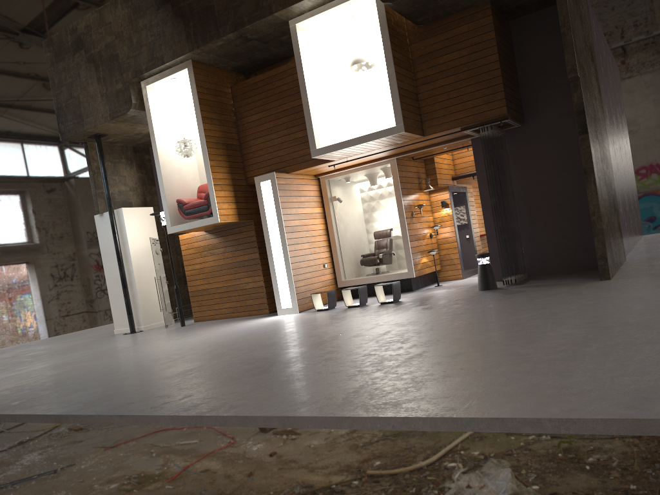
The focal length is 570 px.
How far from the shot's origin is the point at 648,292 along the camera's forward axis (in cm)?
715

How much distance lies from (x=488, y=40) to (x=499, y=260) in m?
3.94

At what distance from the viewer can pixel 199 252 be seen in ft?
46.9

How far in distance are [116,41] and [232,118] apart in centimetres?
308

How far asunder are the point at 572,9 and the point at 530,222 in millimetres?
3935

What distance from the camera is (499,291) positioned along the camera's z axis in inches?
393

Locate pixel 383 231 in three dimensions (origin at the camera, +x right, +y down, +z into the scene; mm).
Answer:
(1340, -1117, 14387)

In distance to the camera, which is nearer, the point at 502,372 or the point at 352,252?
the point at 502,372

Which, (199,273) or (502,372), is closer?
(502,372)

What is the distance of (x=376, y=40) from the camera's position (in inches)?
474

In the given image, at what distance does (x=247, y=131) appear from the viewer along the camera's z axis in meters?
13.1

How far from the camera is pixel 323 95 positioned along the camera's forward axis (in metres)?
11.6

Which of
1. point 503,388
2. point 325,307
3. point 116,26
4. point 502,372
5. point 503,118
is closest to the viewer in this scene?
point 503,388

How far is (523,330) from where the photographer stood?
19.8ft

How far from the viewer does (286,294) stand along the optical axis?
40.8 feet

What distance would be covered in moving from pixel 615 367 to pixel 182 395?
3.85 meters

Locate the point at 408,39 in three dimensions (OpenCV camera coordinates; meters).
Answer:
(1.50, -4.50, 10.87)

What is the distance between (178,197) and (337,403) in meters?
10.1

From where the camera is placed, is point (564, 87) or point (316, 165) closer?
point (564, 87)

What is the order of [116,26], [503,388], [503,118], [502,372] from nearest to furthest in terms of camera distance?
[503,388]
[502,372]
[503,118]
[116,26]

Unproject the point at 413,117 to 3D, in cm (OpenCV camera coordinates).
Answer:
(155, -295, 1062)

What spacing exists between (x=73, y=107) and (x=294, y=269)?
273 inches

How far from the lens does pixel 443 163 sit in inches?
572
